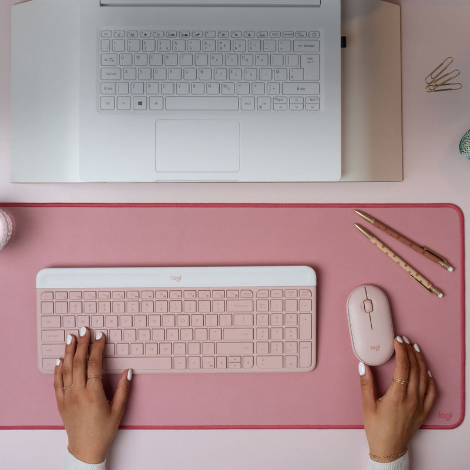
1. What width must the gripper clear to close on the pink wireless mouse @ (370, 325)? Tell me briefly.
About 5.7 cm.
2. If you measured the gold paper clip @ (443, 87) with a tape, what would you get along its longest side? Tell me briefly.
About 4.9 cm, I think.
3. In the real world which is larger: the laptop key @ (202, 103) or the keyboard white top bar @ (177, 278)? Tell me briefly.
Going with the keyboard white top bar.
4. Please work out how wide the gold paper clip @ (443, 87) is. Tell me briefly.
Roughly 1.1 cm.
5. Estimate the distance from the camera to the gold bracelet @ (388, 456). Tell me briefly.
Around 63.5 cm.
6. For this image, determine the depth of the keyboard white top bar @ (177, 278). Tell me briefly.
Estimated at 63.7 cm.
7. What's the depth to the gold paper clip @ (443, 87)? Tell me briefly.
65.7 cm or so.
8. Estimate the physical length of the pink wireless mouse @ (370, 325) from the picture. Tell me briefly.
Approximately 10.7 cm.
